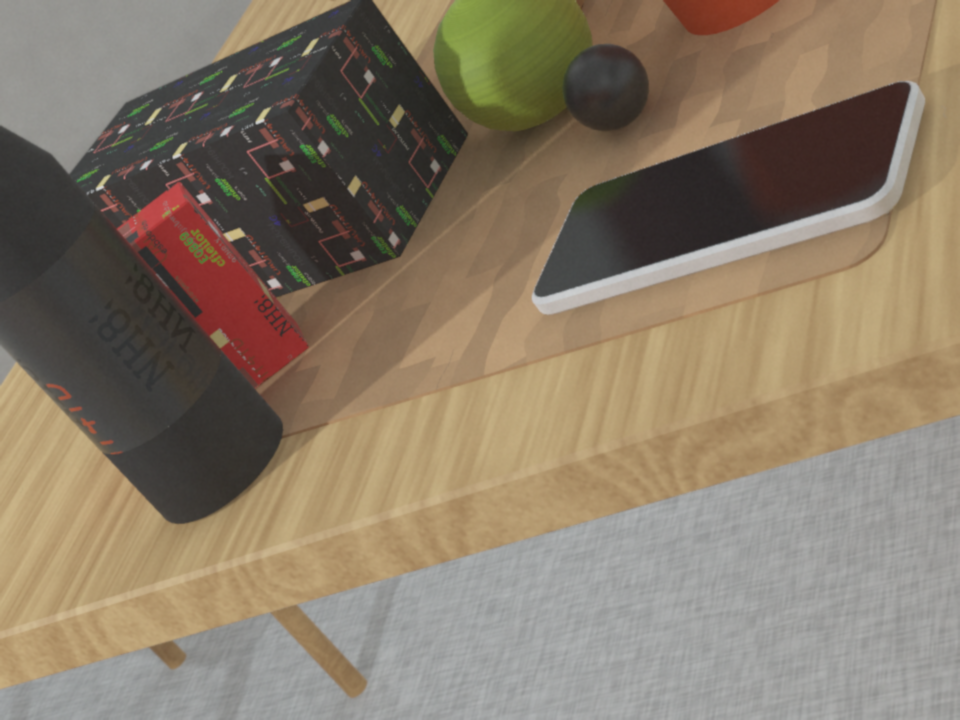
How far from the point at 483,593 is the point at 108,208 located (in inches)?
51.35

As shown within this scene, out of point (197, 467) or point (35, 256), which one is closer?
point (35, 256)

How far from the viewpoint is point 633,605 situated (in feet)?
6.11

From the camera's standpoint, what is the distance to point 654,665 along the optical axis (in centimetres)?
177.3

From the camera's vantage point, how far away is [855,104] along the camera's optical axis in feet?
1.98

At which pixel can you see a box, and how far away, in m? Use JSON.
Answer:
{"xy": [290, 148], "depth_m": 0.724}

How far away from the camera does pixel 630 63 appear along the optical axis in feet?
2.29

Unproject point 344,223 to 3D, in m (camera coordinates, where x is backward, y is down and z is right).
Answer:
(-0.744, -0.058, -0.057)

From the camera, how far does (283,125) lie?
2.351ft

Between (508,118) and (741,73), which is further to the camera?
(508,118)

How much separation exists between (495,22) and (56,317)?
0.22 metres

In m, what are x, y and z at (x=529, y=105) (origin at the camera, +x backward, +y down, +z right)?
(-0.737, -0.106, 0.021)

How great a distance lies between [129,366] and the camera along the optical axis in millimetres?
640

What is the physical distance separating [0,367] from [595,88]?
2.94 metres

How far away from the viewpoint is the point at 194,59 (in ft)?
12.45

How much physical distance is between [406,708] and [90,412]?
1.36m

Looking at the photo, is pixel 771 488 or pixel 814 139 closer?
pixel 814 139

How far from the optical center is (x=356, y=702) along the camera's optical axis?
202.1 centimetres
